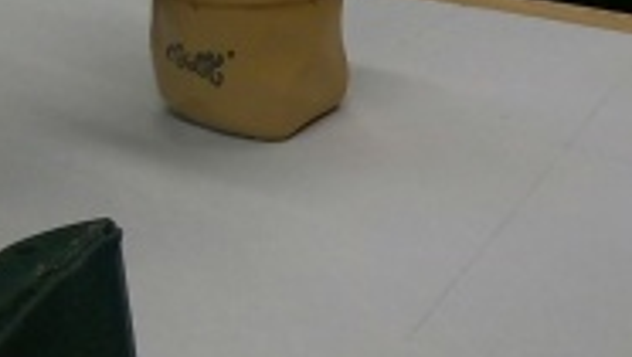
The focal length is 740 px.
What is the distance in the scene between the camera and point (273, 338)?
8.37 inches

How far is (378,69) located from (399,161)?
99 millimetres

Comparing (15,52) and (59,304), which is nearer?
(59,304)

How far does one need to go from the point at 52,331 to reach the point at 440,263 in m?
0.17

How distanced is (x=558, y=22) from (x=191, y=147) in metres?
0.24

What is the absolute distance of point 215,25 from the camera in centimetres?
29.7

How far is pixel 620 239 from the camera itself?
0.781ft

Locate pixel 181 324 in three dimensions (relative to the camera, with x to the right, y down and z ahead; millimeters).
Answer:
(-38, 43, 221)

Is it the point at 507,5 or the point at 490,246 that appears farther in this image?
the point at 507,5

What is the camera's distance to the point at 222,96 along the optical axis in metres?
0.31

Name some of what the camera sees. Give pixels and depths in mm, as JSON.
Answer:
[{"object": "pot", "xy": [249, 28], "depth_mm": 296}]

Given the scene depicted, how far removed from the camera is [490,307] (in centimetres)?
21.5

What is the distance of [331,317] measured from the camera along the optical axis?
0.22m

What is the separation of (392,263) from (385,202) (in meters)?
0.04

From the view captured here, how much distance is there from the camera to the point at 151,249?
256 mm

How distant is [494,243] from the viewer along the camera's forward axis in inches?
9.58

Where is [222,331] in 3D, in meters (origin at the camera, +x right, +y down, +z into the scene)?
(-0.026, 0.044, 0.217)

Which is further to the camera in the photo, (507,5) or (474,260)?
(507,5)
